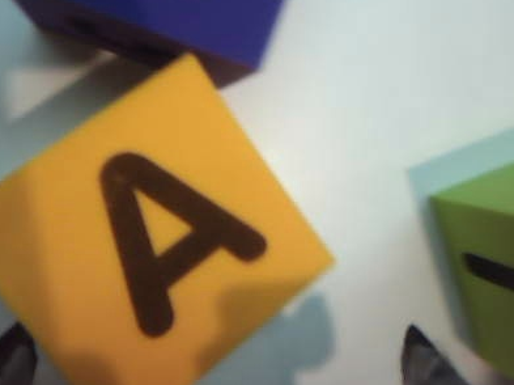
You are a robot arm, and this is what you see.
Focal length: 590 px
Under 0.9 cm from my fingertips to the yellow block?
no
